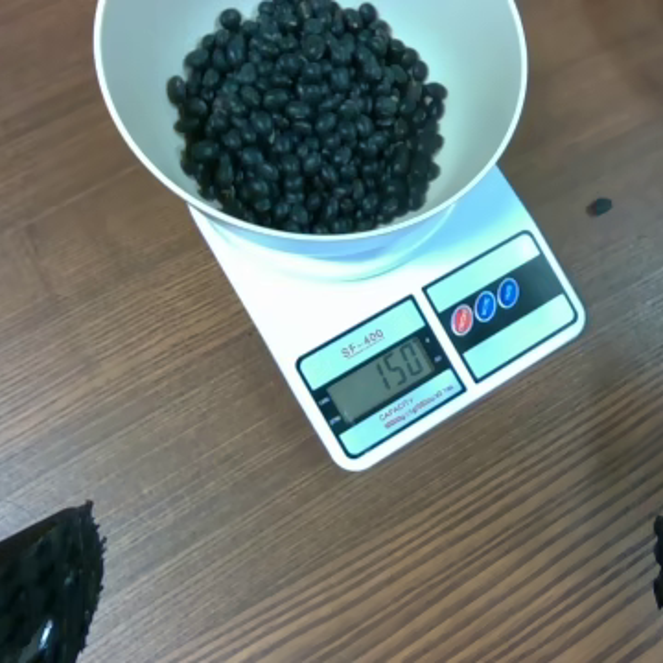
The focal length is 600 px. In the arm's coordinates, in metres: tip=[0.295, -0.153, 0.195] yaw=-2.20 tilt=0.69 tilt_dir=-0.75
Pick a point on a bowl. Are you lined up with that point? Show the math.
Bowl: at (466, 35)
Going straight down, the gripper lands at: (346, 495)
Error right in the picture ≈ 0.048 m
Error up in the picture ≈ 0.208 m
Picture right, in the arm's axes = (cos(yaw), sin(yaw)) = (cos(-2.20), sin(-2.20)) = (-0.589, -0.808)
Picture up, in the arm's axes = (-sin(yaw), cos(yaw)) = (0.808, -0.589)
Move = error right × picture right + error up × picture up = 0.048 × (-0.589, -0.808) + 0.208 × (0.808, -0.589) = (0.140, -0.161) m
New position = tip + move = (0.295, -0.153) + (0.140, -0.161) = (0.435, -0.314) m
Length of the move = √(0.140² + (-0.161)²) = 0.213 m
Lined up (within 0.02 m)? 0.213 ≥ 0.02, so no
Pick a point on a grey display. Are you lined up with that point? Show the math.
Grey display: at (400, 369)
Going straight down, the gripper lands at: (346, 495)
Error right in the picture ≈ 0.025 m
Error up in the picture ≈ 0.061 m
Picture right, in the arm's axes = (cos(yaw), sin(yaw)) = (cos(-2.20), sin(-2.20)) = (-0.589, -0.808)
Picture up, in the arm's axes = (-sin(yaw), cos(yaw)) = (0.808, -0.589)
Move = error right × picture right + error up × picture up = 0.025 × (-0.589, -0.808) + 0.061 × (0.808, -0.589) = (0.035, -0.056) m
New position = tip + move = (0.295, -0.153) + (0.035, -0.056) = (0.330, -0.209) m
Length of the move = √(0.035² + (-0.056)²) = 0.066 m
Lined up (within 0.02 m)? 0.066 ≥ 0.02, so no
